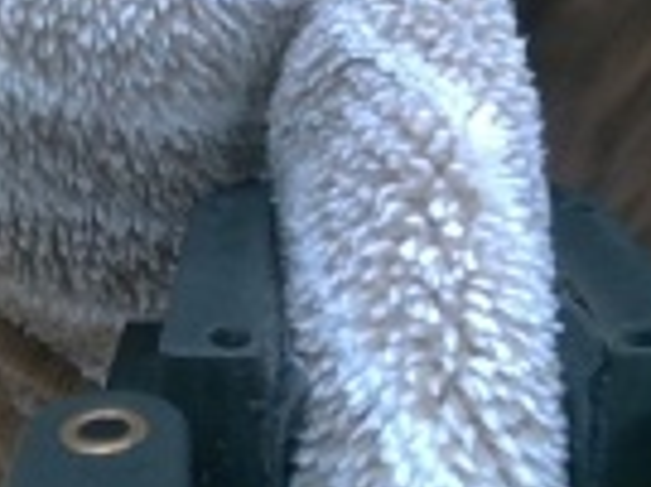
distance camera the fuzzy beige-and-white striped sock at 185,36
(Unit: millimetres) 91
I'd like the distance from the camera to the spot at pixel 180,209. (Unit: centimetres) 9.9
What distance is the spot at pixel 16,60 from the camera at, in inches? 3.6
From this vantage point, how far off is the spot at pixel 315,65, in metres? 0.089
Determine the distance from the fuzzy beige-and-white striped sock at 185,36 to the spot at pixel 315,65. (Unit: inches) 0.5
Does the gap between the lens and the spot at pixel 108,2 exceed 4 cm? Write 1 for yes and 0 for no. 1
